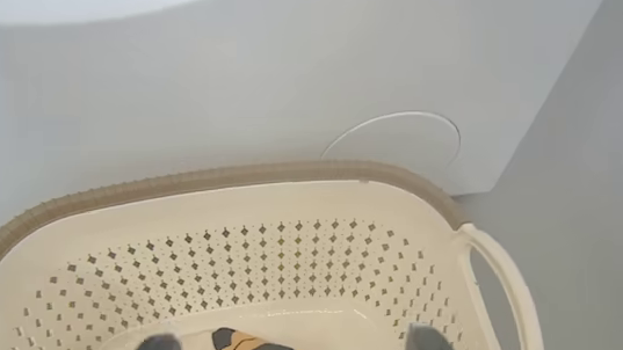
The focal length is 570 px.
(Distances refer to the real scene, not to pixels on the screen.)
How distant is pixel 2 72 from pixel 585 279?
43.9 centimetres

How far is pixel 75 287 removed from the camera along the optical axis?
0.348 metres

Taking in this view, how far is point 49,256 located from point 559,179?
0.429m

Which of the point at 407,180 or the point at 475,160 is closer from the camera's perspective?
the point at 407,180

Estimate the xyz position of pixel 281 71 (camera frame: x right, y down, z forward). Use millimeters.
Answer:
(-17, -57, 323)

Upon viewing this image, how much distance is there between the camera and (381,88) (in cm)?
35.0

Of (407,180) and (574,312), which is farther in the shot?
(574,312)

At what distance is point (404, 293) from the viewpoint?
1.270 ft

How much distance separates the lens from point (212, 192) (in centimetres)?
33.7

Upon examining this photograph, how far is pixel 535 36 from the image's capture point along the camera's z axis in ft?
1.112

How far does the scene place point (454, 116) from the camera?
0.388 meters

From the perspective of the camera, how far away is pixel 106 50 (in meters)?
0.288

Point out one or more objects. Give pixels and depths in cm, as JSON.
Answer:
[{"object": "basket", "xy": [218, 189], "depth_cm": 33.6}]

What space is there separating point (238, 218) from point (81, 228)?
9.2cm

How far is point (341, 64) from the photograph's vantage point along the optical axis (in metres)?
0.327

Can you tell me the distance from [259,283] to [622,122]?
15.91 inches

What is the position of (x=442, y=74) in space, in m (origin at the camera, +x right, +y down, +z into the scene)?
(0.078, -0.059, 0.350)
